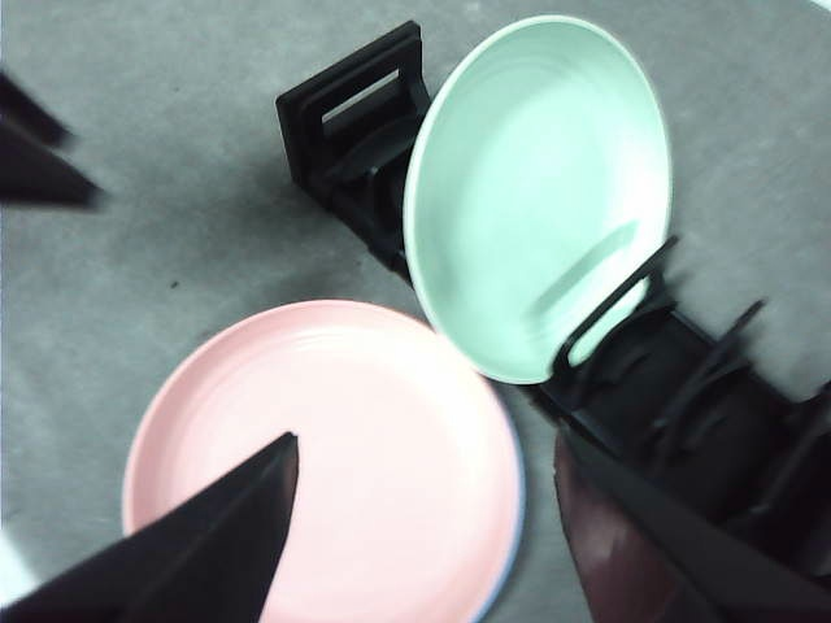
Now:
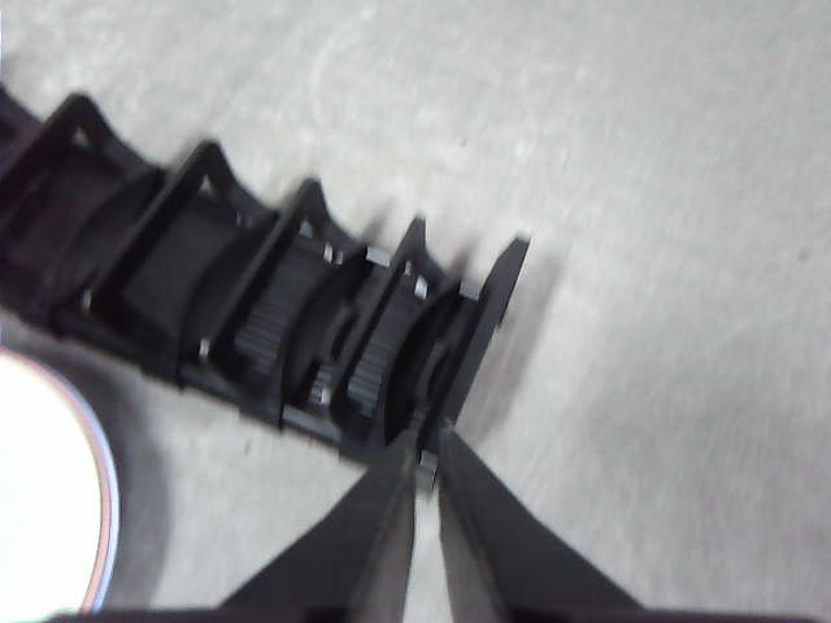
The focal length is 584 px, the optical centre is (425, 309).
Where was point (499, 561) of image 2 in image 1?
on the gripper
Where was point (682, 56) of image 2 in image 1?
out of view
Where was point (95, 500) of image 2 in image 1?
[492, 492]
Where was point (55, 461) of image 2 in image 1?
[452, 442]
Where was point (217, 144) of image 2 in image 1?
[676, 241]
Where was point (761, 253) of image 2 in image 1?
out of view
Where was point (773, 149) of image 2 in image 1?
out of view
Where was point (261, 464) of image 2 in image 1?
hidden
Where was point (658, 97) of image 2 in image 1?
out of view
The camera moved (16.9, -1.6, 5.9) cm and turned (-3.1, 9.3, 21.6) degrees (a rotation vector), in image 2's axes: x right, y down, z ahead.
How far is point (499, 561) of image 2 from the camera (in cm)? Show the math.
Same point in image 1: it moves with the camera, so can't triangulate
Estimated depth ≈ 7.4 cm
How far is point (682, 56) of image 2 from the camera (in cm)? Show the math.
Same point in image 1: out of view, so can't triangulate
Estimated depth ≈ 43.4 cm
